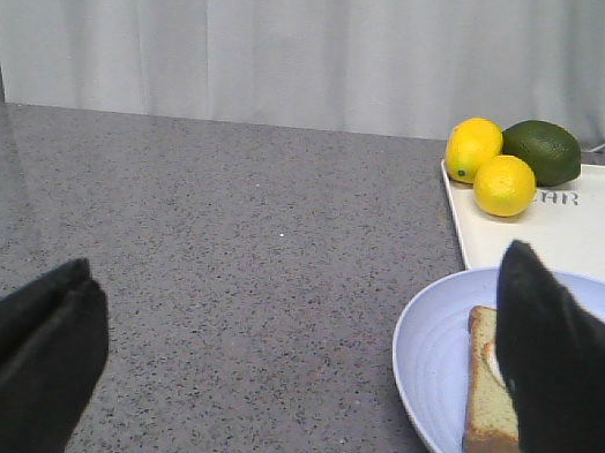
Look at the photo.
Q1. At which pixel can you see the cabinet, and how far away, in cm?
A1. This image doesn't seem to have a cabinet in it.

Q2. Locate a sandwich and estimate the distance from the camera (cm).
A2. x=488, y=404, 33.0 centimeters

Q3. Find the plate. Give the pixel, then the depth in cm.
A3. x=431, y=359, 38.4 centimeters

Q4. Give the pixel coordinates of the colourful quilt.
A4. I can't tell, because I don't see any colourful quilt.

